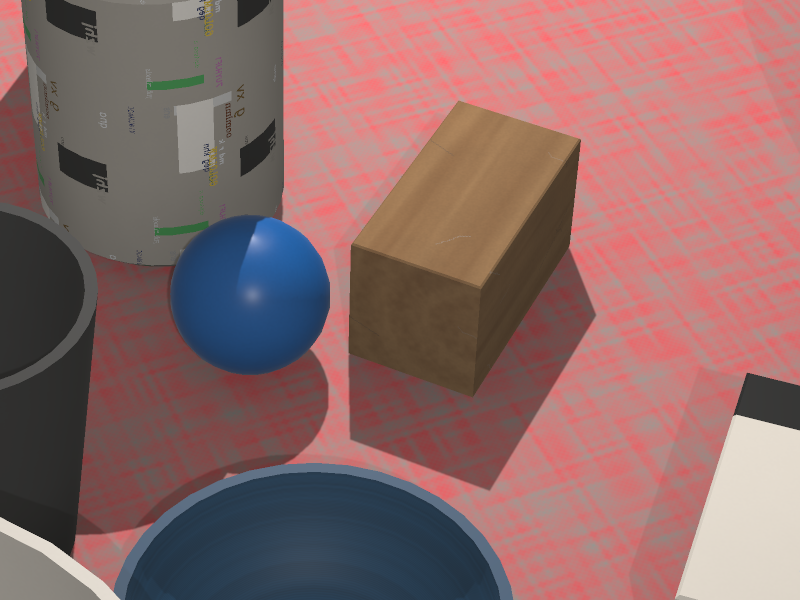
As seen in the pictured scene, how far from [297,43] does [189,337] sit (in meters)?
0.158

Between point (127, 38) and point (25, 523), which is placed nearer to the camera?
point (25, 523)

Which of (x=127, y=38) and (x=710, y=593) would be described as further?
(x=127, y=38)

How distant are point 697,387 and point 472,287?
0.246 feet

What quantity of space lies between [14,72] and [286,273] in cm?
16.3

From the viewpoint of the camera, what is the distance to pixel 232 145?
25.30 inches

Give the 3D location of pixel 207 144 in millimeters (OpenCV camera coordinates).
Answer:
(-52, -42, 637)

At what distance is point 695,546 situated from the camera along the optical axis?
543 mm

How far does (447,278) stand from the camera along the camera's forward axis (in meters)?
0.611

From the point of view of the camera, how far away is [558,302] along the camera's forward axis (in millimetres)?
665

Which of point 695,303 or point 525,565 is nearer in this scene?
point 525,565

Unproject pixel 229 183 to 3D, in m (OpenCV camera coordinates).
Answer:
(-0.047, -0.032, 0.651)

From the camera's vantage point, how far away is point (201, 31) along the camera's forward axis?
611 mm

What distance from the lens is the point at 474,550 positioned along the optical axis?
560mm

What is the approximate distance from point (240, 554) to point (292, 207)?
0.146 metres

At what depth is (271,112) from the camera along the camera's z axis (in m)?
0.652

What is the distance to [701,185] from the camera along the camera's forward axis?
704 millimetres
